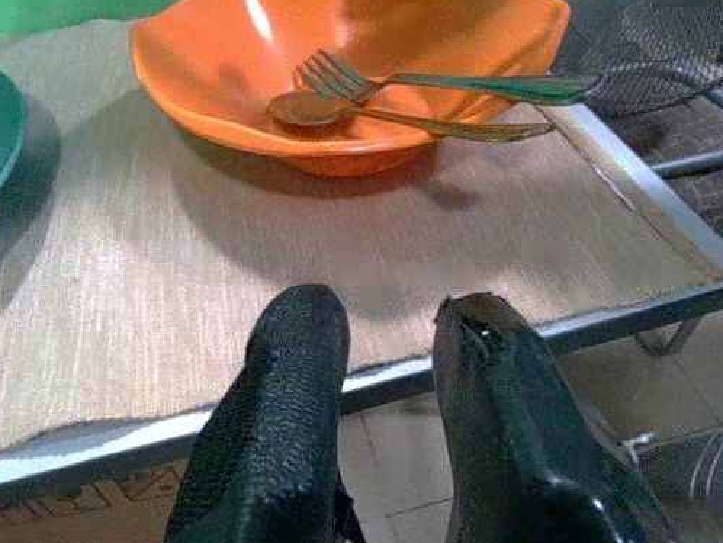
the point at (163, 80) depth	10 in
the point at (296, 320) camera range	3 in
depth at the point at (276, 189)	10 in
